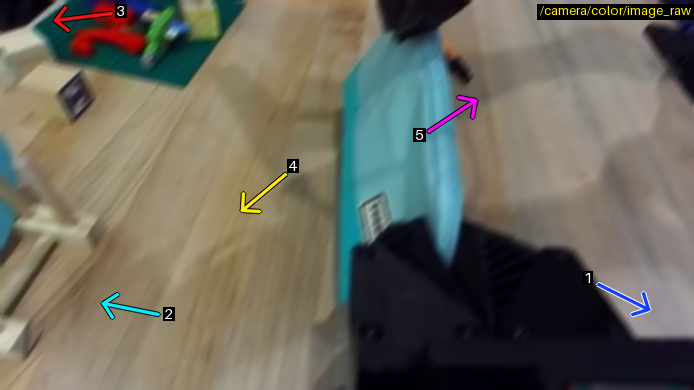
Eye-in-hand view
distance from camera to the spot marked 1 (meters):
0.272
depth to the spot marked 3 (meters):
0.379
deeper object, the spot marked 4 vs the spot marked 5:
spot marked 5
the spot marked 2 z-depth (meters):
0.227
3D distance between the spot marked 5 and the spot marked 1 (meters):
0.228
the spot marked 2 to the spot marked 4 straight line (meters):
0.099
